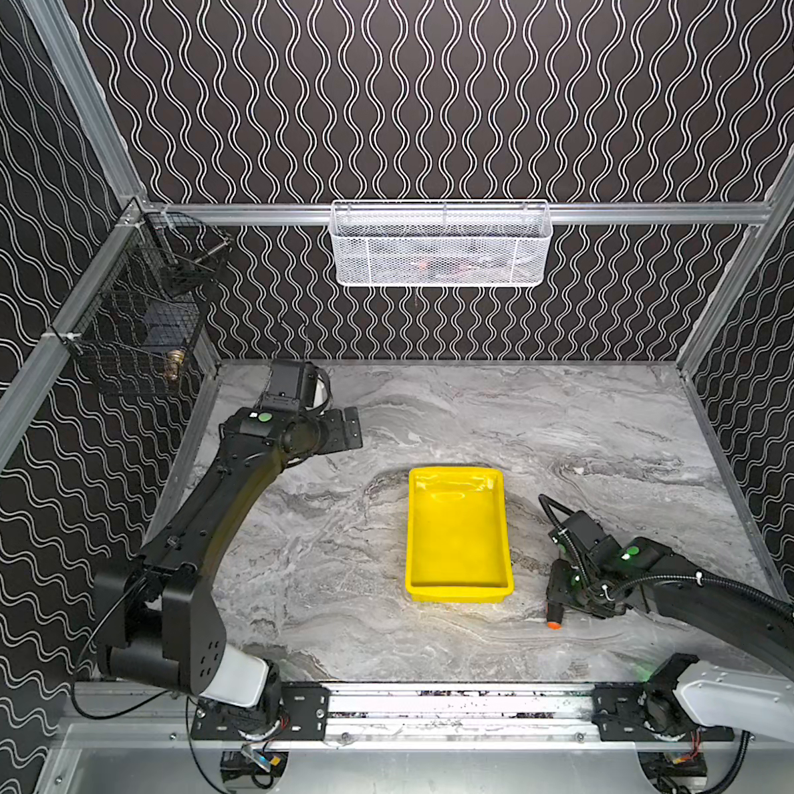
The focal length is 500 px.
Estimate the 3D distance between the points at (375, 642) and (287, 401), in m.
0.450
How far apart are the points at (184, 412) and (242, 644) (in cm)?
56.3
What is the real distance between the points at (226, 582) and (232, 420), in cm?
43.7
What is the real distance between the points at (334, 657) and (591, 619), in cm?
43.6
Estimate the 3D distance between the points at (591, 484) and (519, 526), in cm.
18.4
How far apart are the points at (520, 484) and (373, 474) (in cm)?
30.1
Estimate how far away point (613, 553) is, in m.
0.679
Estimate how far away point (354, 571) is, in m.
0.905
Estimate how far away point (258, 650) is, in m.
0.825
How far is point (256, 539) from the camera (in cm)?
94.2
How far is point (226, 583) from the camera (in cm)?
88.9
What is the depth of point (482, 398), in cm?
116.3
